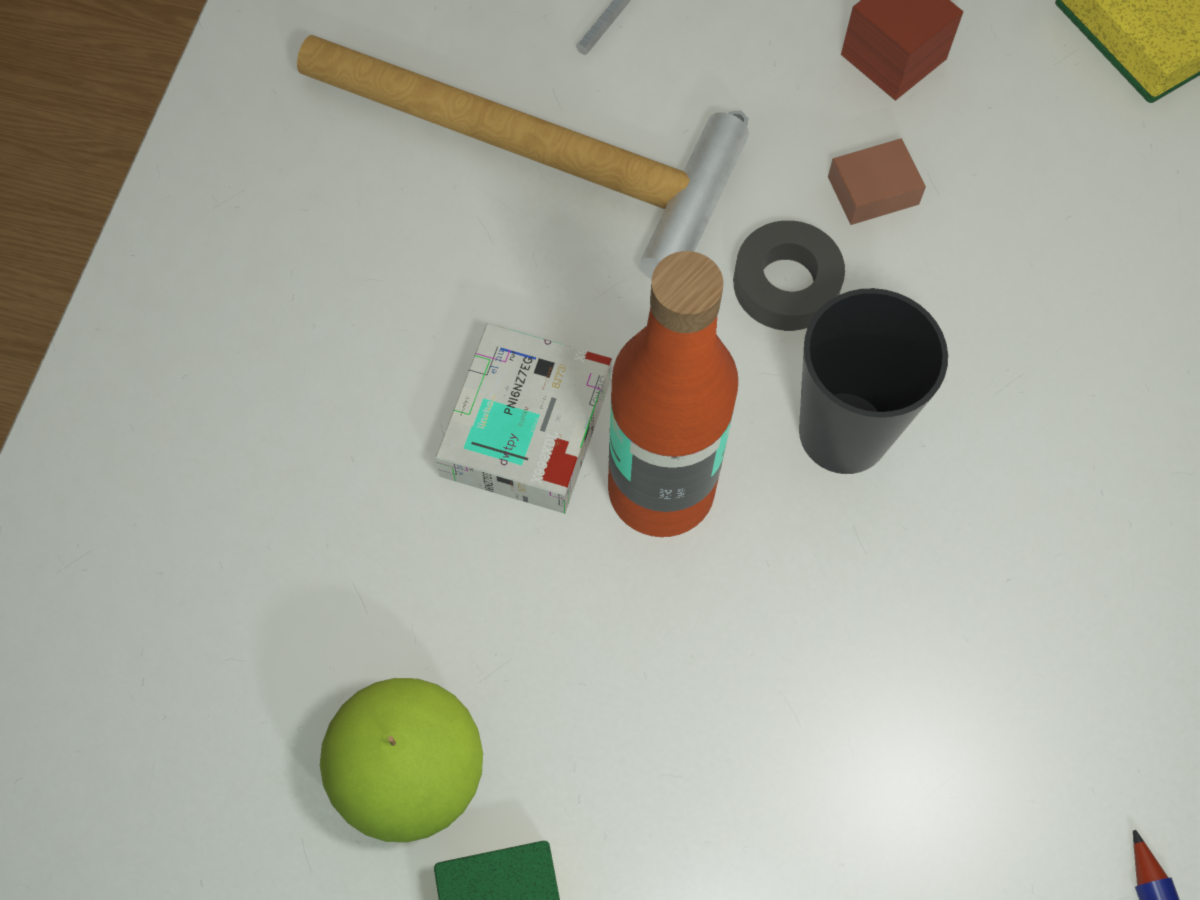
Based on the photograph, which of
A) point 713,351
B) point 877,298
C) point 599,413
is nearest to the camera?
point 713,351

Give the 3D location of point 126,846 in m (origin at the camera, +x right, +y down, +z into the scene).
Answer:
(-0.239, 0.200, 0.757)

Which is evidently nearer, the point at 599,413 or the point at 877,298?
the point at 877,298

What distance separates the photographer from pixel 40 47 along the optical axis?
203.4cm

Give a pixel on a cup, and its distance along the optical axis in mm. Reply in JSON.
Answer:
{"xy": [868, 373], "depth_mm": 831}

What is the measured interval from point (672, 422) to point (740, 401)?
17.4 centimetres

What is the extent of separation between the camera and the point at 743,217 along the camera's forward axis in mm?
904

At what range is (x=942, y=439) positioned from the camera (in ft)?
2.78

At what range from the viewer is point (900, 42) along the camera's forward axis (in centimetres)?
89.7

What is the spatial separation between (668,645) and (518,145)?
12.46 inches

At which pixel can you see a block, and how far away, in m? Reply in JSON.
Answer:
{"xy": [876, 181], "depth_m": 0.890}

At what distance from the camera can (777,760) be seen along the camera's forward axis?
30.57 inches

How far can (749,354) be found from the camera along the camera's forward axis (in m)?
0.87

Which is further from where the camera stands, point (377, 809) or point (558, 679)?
point (558, 679)

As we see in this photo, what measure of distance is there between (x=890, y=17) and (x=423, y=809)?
21.24 inches

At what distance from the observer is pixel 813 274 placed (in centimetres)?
88.4

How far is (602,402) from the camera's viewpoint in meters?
0.85

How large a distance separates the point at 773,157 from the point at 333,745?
44.7 centimetres

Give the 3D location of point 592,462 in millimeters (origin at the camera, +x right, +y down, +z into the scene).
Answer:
(-4, 7, 841)
